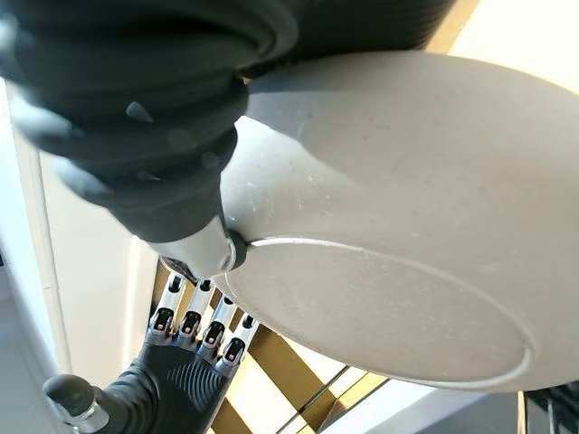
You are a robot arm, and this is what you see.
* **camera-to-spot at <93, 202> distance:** 64 mm
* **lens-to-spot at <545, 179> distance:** 65 mm
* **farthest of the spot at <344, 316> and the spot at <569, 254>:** the spot at <344, 316>
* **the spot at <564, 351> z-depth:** 92 mm
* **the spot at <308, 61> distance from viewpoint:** 79 mm
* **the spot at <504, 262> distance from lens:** 77 mm
